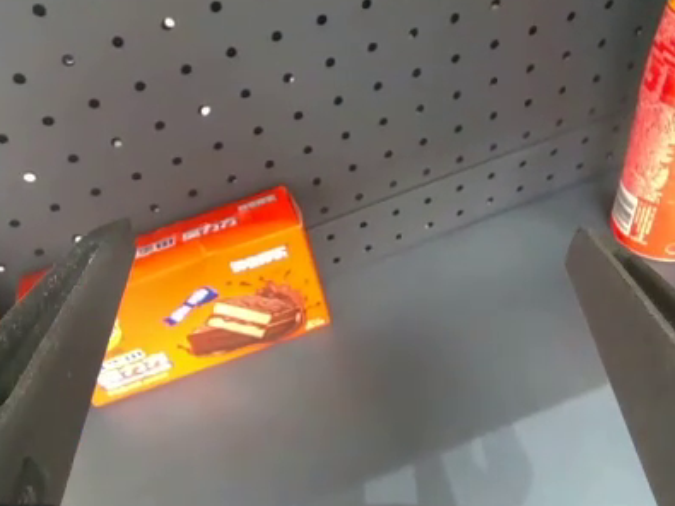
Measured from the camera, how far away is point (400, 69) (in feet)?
1.110

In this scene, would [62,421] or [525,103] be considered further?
[525,103]

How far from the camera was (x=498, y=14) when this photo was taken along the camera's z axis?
0.339 meters

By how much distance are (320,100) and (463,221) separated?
6.45 inches

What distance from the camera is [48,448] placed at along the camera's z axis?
0.275ft

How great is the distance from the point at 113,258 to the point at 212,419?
0.270m

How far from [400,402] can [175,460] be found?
5.74 inches

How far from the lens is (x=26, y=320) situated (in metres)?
0.090

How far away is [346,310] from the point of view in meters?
0.406

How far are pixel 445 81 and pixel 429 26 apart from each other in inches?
1.49

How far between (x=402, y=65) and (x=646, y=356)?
0.890ft

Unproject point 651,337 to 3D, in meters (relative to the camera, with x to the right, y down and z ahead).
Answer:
(0.052, 0.014, 0.096)

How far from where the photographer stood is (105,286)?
0.359 ft

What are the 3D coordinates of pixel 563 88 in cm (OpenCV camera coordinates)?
(15.2, -11.1, 39.2)

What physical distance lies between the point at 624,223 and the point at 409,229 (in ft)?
0.471

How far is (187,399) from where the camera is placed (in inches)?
14.64

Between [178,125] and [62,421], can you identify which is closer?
[62,421]

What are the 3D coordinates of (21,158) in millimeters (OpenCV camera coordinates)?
(-167, -50, 290)

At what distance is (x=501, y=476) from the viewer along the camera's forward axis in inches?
12.25

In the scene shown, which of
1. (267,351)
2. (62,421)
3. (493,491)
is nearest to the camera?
(62,421)

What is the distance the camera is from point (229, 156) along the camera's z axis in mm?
336

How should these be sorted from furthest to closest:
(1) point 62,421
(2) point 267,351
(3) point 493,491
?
(2) point 267,351
(3) point 493,491
(1) point 62,421

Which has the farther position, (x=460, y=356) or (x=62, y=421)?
(x=460, y=356)
